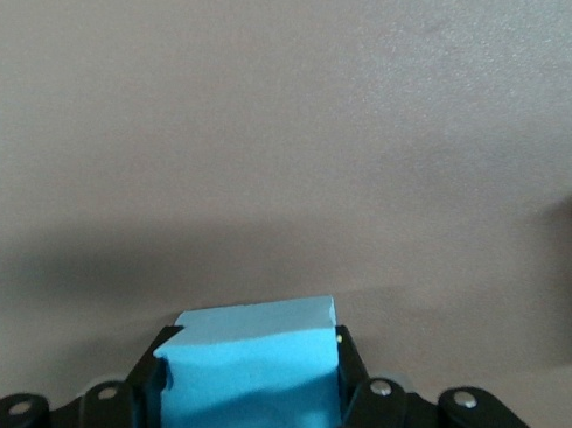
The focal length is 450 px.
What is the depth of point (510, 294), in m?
0.179
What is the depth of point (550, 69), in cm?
17.2
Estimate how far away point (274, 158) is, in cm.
18.3
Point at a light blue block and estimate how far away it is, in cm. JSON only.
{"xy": [250, 390], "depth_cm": 12.5}
